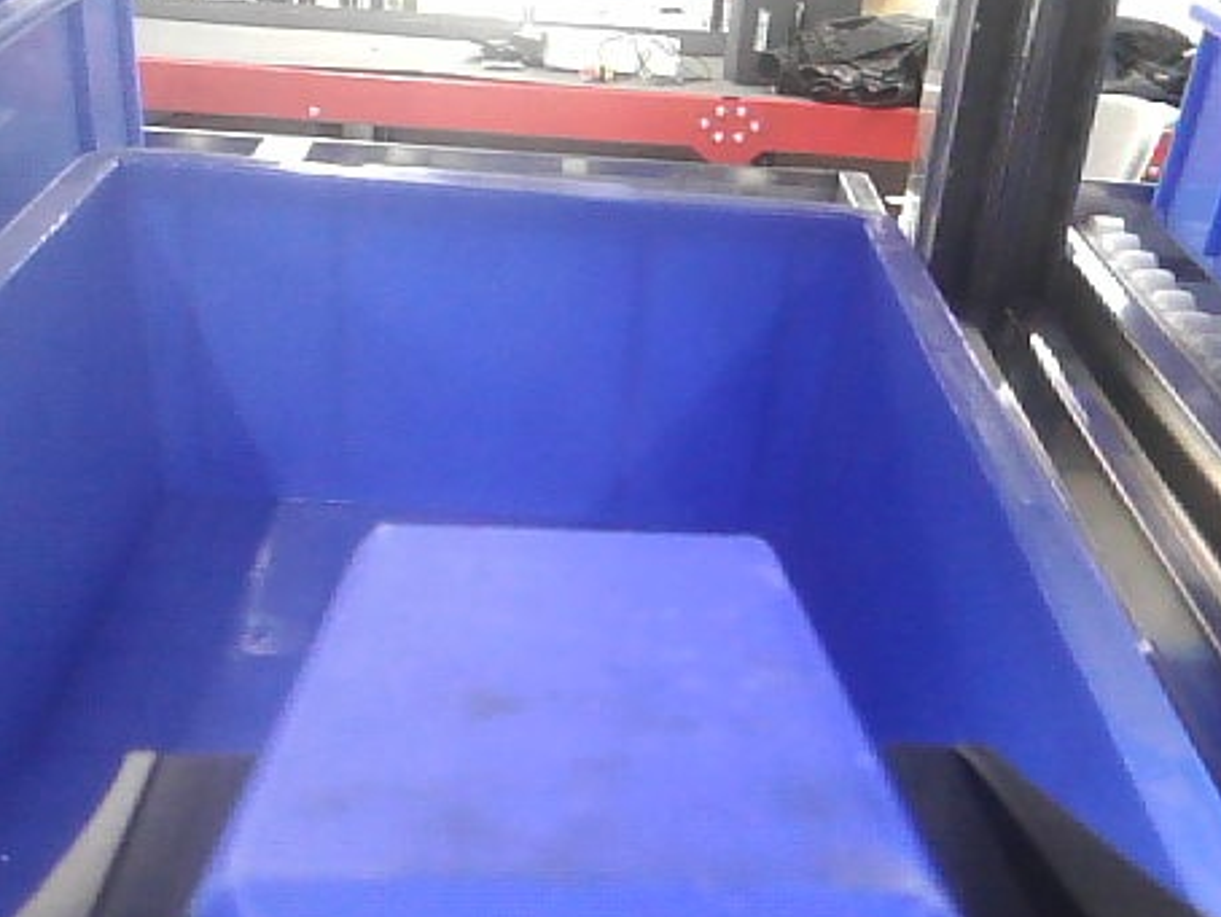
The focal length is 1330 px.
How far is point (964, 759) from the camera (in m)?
0.106
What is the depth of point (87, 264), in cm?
53.1
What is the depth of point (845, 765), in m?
0.084
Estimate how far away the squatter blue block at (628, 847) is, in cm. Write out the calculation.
Actual size ≈ 3.9 cm
Opposite edges: (224, 847), (918, 847)
Apparent size = 918 - 224 = 694 px
Distance = focal length · actual size / apparent size = 1330 · 3.9 / 694 = 7.5 cm
